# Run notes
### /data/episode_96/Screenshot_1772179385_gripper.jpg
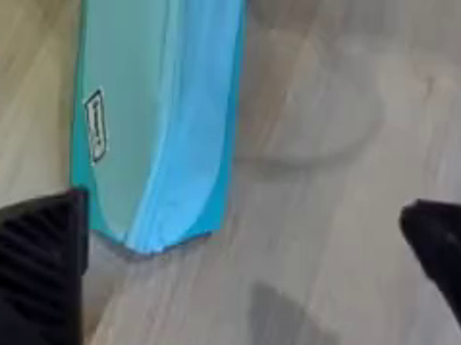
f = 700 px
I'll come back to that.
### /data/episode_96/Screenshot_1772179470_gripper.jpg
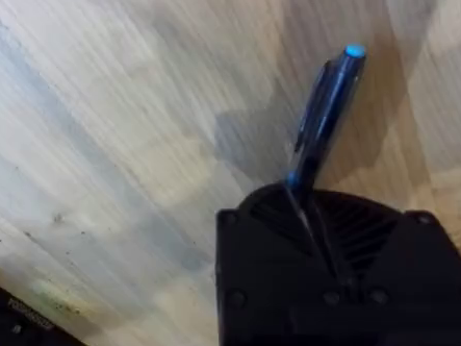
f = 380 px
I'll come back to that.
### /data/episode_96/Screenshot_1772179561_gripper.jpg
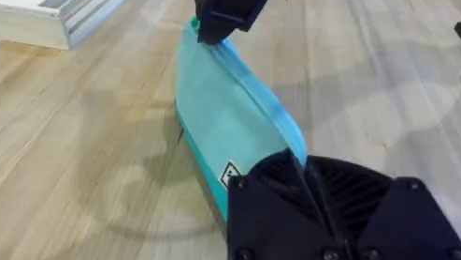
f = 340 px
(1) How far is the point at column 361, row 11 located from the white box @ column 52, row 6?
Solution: 0.550m.
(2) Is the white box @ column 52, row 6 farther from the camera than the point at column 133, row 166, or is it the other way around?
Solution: The white box @ column 52, row 6.
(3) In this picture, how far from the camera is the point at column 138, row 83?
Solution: 0.432m.
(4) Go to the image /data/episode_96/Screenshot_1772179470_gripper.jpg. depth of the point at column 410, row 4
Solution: 0.155m.
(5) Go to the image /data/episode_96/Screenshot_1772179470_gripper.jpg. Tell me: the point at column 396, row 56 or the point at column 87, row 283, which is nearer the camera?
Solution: The point at column 396, row 56.
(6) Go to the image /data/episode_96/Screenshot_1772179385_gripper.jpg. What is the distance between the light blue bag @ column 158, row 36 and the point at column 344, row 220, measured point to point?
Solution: 0.150m.
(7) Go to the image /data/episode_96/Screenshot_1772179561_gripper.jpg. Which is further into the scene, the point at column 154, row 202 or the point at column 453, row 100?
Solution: The point at column 453, row 100.
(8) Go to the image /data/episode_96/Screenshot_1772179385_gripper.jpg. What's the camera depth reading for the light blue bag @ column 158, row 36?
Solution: 0.294m.
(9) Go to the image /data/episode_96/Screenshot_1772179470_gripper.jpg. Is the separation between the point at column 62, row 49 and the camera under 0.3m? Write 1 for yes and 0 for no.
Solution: 1
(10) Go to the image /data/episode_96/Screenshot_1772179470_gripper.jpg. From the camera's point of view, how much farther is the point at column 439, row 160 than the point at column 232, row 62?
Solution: 0.032m.
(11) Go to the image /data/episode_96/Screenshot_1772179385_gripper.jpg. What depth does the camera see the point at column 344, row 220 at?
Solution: 0.384m.
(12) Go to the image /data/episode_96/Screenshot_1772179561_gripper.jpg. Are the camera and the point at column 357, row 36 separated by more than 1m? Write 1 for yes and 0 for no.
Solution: 0
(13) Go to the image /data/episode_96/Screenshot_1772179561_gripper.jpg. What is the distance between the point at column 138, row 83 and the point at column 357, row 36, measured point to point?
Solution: 0.383m.
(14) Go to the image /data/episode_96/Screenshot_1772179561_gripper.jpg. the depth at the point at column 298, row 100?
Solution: 0.426m.
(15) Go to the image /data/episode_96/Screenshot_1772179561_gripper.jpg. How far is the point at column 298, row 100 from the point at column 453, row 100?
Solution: 0.207m.
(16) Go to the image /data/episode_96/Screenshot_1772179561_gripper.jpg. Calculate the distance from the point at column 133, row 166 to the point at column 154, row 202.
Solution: 0.049m.
